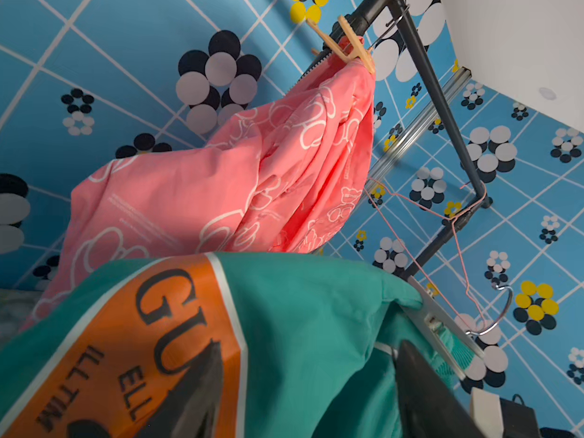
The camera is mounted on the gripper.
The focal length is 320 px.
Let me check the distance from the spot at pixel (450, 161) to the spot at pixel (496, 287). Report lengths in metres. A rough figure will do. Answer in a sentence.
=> A straight line from the spot at pixel (450, 161) to the spot at pixel (496, 287) would be 0.32 metres long.
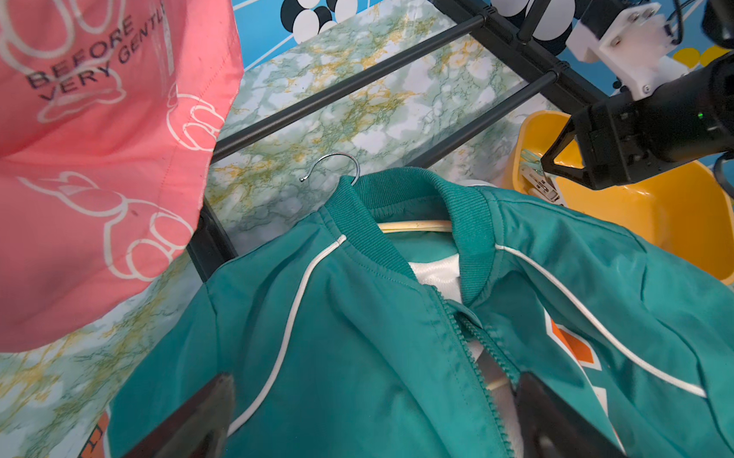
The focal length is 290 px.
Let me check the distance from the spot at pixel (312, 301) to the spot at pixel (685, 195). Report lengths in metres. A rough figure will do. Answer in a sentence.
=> A straight line from the spot at pixel (312, 301) to the spot at pixel (685, 195) would be 0.48 metres long.
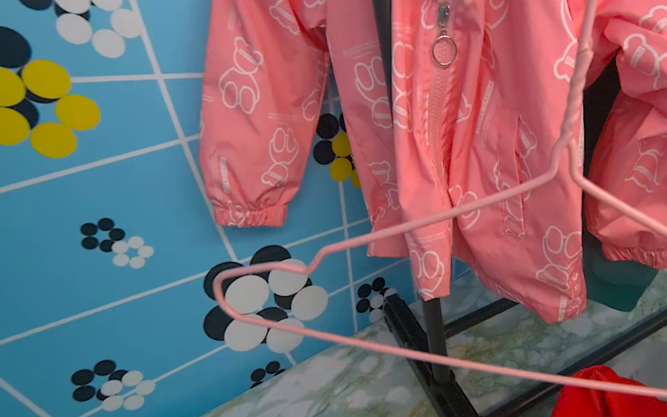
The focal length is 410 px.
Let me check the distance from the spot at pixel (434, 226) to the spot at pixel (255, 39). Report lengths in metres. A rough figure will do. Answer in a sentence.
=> A straight line from the spot at pixel (434, 226) to the spot at pixel (255, 39) would be 0.24 metres long.
